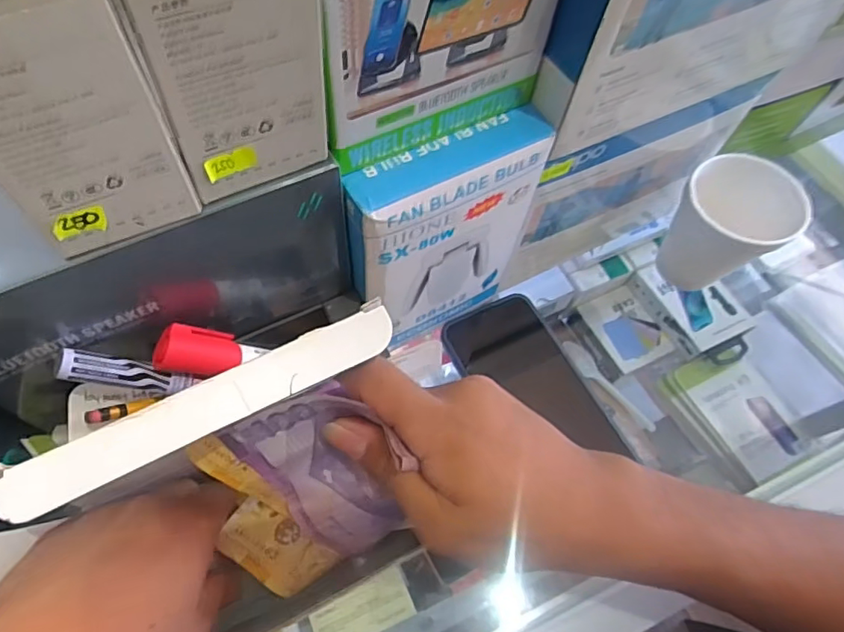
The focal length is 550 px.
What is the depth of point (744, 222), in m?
0.373
